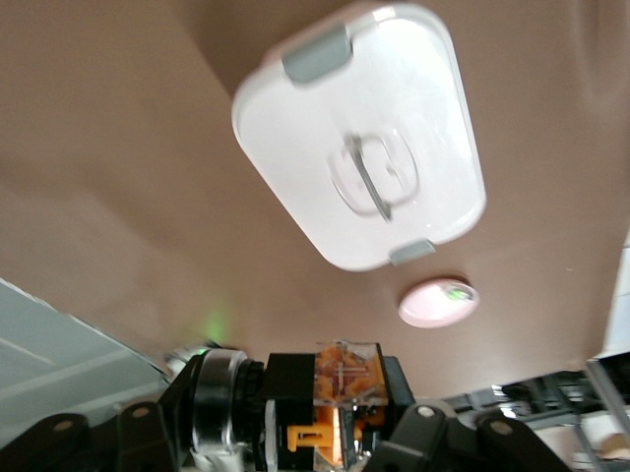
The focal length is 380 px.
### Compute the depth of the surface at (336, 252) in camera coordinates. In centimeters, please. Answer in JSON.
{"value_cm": 55.3}

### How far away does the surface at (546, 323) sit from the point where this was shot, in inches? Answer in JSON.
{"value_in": 41.5}

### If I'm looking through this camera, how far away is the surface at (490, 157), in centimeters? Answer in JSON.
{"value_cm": 63.8}

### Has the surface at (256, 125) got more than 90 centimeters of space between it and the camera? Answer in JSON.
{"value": false}

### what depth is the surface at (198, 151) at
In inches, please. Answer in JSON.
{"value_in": 23.2}

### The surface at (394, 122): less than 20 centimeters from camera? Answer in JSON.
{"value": false}

